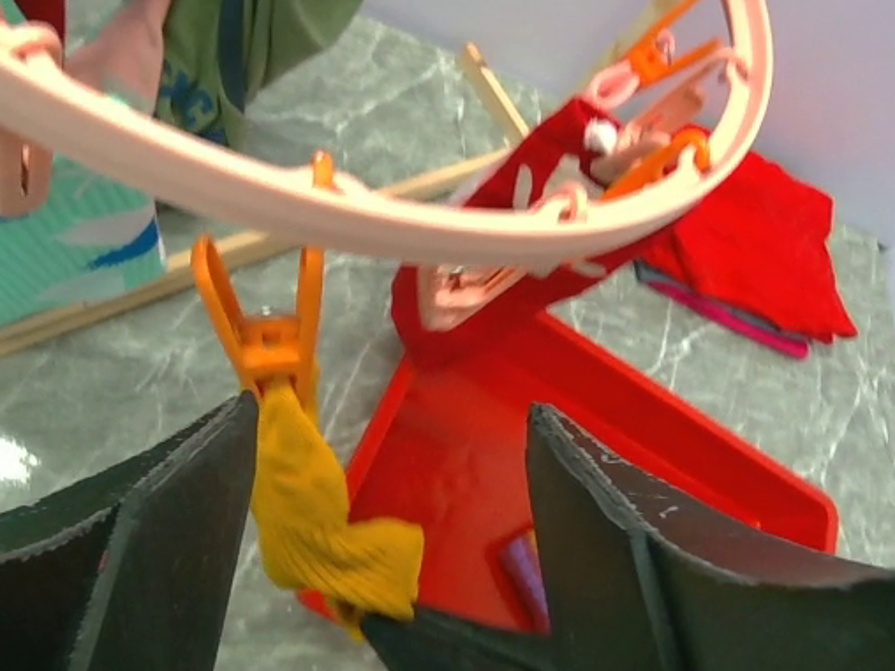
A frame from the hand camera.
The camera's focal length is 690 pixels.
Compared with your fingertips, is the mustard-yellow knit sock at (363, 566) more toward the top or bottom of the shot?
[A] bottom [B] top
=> [A] bottom
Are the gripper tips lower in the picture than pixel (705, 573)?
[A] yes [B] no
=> [B] no
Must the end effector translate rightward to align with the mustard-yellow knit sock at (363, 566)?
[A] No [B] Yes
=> [A] No
